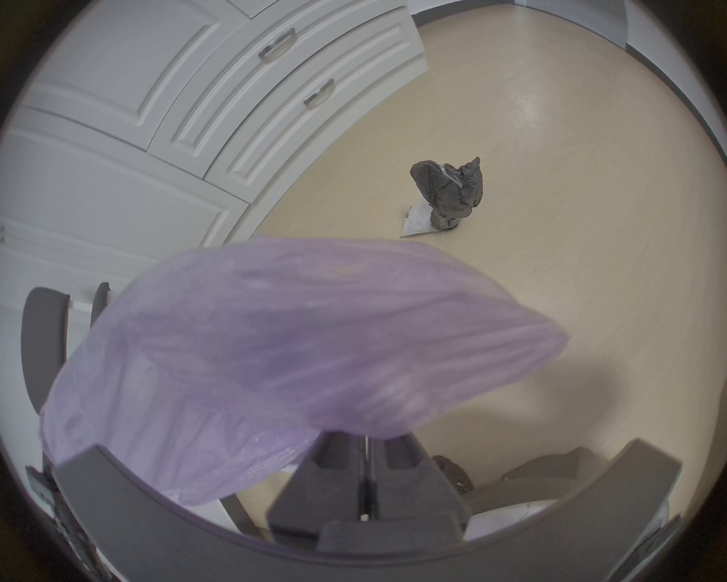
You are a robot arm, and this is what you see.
closest to cam between the spot at pixel (486,283) and the spot at pixel (307,204)?
the spot at pixel (486,283)
i need the depth for the spot at pixel (534,250)
(Unit: mm)
281 mm
I'd like the distance from the camera to the spot at pixel (273,127). (Unit: mm)
418 mm
If I'm looking through this camera, how far away is the spot at pixel (426,196), in mm?
266 mm
What's the z-distance of the spot at pixel (416,217) from the camera, in mm?
341 mm
Estimate depth: the spot at pixel (417,121). (Unit: mm)
431 mm
Can you estimate how far the spot at pixel (416,217) is from the spot at pixel (307,204), in mm?
368 mm
